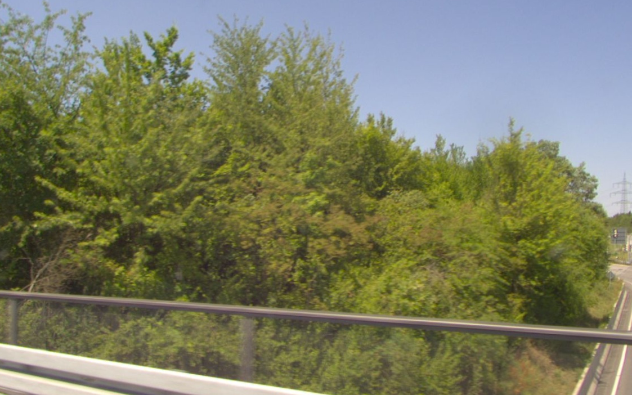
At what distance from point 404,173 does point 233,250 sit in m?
14.0

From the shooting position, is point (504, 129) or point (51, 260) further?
point (504, 129)

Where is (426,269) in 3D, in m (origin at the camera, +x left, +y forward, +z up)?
(-4.70, 24.26, -3.02)

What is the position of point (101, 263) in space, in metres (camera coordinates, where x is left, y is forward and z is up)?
(6.38, 15.73, -1.85)

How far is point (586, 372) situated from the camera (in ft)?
92.1

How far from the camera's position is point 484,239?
24.7 metres

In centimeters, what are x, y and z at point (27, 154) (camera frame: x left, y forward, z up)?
(856, 1576, 126)

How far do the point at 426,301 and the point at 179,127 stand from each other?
1067 cm

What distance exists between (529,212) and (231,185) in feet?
48.9

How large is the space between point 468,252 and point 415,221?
280 cm

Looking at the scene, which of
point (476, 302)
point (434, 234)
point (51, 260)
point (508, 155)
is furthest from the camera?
point (508, 155)

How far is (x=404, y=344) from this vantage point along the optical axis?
690 inches

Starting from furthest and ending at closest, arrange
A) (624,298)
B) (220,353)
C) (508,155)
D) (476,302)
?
(624,298)
(508,155)
(476,302)
(220,353)

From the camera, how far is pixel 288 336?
59.7 ft

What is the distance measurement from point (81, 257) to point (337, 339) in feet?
29.0

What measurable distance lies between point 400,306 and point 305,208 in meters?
4.96

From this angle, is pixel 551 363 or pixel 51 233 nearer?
pixel 51 233

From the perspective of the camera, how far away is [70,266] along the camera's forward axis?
1483 cm

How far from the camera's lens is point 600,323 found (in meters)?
42.7

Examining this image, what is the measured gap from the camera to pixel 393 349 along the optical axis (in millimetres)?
17506

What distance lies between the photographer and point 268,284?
17851mm

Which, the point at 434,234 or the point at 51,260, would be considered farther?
the point at 434,234

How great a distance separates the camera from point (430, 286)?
2190cm
